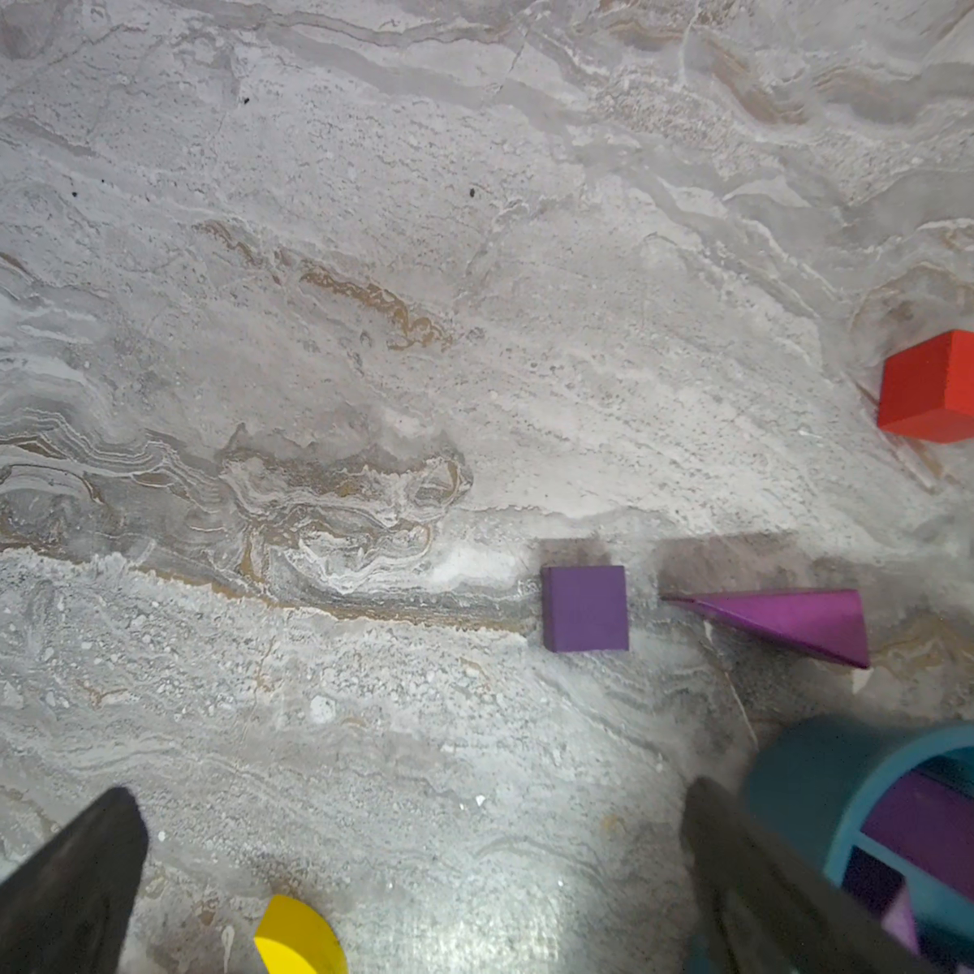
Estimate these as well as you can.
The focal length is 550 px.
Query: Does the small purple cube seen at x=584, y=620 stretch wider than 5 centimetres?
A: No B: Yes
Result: A
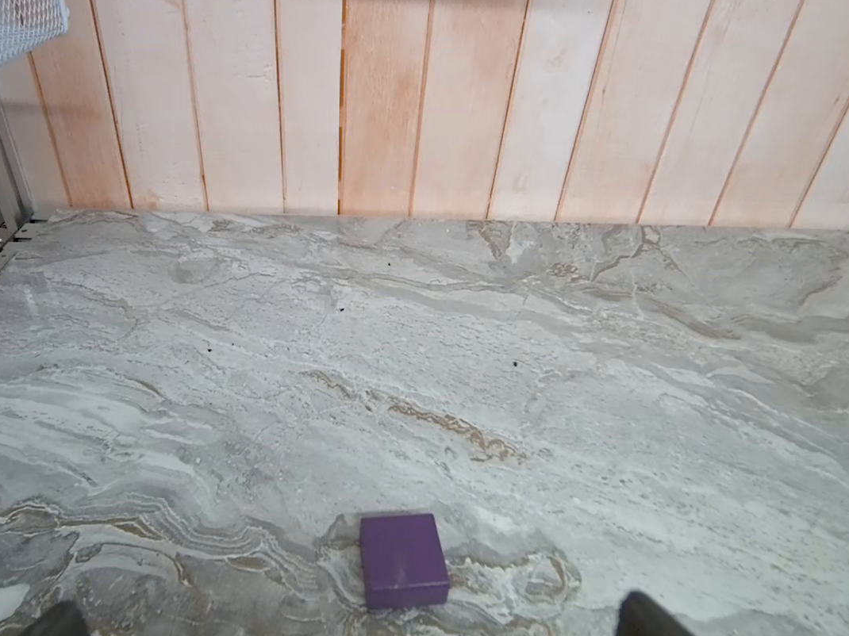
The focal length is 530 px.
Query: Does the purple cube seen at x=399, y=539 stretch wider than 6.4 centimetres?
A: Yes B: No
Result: B
